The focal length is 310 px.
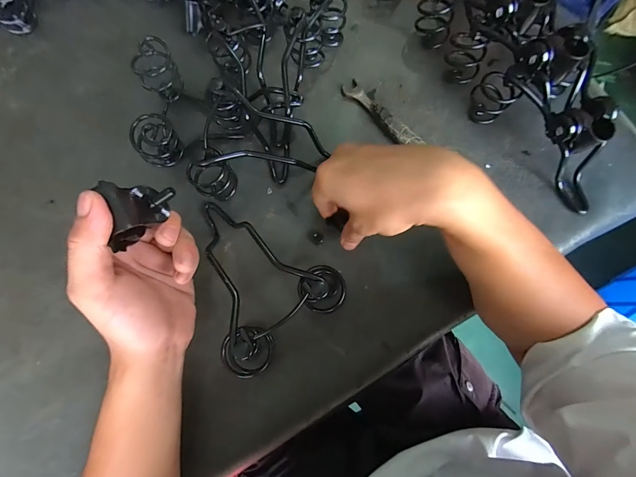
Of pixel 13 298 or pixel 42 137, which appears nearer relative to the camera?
pixel 13 298

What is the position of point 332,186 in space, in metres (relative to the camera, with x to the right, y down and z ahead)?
(0.012, -0.041, 0.244)

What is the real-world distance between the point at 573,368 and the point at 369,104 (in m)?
0.328

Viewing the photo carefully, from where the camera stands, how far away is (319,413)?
0.316 m

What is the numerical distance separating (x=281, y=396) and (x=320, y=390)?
4.0cm

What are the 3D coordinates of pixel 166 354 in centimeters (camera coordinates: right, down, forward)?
(-11.6, 8.8, 23.4)

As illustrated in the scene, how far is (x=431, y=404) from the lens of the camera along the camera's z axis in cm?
41.1

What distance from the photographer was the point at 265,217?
35.1 centimetres

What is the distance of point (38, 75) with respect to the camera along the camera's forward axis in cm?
38.9

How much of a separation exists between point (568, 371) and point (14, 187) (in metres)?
0.595

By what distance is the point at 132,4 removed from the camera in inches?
16.15

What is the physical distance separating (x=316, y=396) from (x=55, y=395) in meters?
0.267

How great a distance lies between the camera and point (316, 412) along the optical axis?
1.032 feet

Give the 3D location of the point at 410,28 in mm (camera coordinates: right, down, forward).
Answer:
(121, -274, 400)

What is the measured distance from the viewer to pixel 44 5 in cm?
40.0

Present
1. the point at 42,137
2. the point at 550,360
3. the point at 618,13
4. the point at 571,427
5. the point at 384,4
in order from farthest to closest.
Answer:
the point at 618,13
the point at 384,4
the point at 42,137
the point at 550,360
the point at 571,427

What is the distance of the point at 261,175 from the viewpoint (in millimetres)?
360

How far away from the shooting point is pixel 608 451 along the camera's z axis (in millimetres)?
194

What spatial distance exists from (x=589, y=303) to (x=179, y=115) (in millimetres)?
462

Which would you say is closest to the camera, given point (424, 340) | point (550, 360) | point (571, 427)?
point (571, 427)

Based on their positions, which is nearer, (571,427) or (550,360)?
(571,427)

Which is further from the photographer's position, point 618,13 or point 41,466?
point 618,13

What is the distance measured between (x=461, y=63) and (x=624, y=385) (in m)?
0.351
